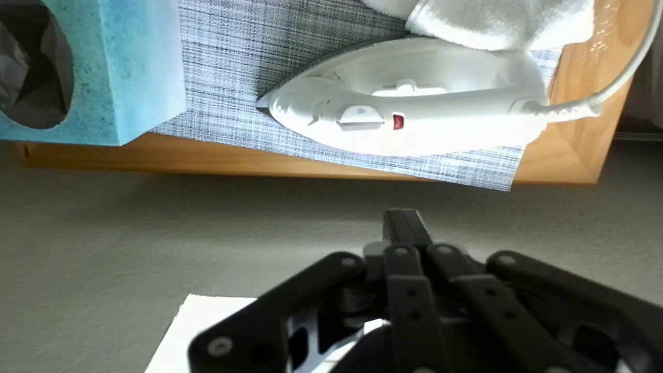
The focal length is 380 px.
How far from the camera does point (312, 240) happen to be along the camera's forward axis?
1.470 ft

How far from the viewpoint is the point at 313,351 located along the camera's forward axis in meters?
0.11

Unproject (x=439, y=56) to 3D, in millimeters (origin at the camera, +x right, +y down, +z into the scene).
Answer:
(93, -116, 334)

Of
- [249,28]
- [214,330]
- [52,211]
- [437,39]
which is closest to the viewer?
[214,330]

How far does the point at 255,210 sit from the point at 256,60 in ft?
0.63

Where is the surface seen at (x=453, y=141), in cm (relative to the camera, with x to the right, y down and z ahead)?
(9.2, -3.6, 28.9)

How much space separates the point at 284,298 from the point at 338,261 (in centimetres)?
2.3

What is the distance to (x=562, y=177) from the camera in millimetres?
427

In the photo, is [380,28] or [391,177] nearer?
[380,28]

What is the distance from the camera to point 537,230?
0.48m

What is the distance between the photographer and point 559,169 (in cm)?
42.2

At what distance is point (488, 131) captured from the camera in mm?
278

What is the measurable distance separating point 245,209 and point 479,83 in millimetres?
309

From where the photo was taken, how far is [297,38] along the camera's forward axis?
368mm

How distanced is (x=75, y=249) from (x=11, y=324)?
0.313 ft

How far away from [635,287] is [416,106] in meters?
0.33

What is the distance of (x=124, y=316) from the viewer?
353 millimetres

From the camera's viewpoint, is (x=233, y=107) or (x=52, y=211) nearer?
(x=233, y=107)

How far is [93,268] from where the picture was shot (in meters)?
0.40

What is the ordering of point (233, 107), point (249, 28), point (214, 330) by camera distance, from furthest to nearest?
point (233, 107) > point (249, 28) > point (214, 330)

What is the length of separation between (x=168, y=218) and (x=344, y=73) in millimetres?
281

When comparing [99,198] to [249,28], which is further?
[99,198]

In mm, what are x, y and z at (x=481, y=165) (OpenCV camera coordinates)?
(162, -26, 417)
